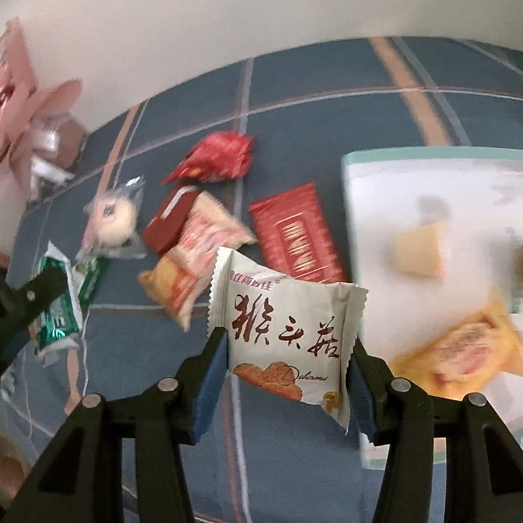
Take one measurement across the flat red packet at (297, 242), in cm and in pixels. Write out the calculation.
Physical size ≈ 5.5 cm
Endpoints: (263, 254), (329, 231)
Size in the image = √((329 − 263)² + (254 − 231)²) = 70 px
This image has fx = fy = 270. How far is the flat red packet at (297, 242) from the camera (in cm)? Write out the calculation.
Distance from the camera = focal length × physical size / size in the image = 270 × 5.5 / 70 = 21.2 cm
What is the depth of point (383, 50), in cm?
27.6
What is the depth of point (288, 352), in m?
0.104
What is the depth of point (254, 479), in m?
0.163
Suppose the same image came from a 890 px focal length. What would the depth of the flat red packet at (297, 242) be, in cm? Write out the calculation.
Distance from the camera = focal length × physical size / size in the image = 890 × 5.5 / 70 = 69.9 cm
